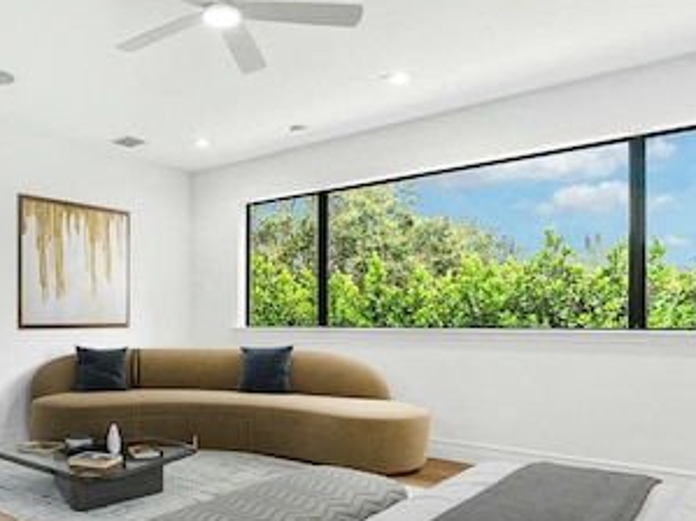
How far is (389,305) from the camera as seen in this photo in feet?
18.4

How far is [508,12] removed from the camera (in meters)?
3.69

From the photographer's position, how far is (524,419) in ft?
15.8

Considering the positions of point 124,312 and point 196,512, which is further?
point 124,312

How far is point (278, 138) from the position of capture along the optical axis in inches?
227

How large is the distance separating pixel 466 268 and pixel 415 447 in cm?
159

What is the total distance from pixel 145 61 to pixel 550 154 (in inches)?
119

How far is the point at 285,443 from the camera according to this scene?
4.64 m

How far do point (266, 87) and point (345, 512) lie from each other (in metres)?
3.17

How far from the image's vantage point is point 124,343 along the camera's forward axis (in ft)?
18.8

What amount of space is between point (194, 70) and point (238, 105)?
0.77 m

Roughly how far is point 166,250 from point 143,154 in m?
1.03

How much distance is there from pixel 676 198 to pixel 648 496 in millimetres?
2855

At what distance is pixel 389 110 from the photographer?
519 cm

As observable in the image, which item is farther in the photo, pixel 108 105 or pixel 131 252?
pixel 131 252

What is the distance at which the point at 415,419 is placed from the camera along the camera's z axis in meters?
4.46

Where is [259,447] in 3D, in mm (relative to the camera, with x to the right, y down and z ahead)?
(-723, 1508, 4738)

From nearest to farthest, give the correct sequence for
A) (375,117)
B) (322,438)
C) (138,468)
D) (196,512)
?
(196,512), (138,468), (322,438), (375,117)

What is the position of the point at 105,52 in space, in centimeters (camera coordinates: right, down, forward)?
(-149, -128, 362)

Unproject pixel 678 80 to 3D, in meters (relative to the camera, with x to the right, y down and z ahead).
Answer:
(1.95, -1.08, 4.56)

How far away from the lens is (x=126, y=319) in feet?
18.9

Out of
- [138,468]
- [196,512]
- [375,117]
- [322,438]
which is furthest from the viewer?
[375,117]
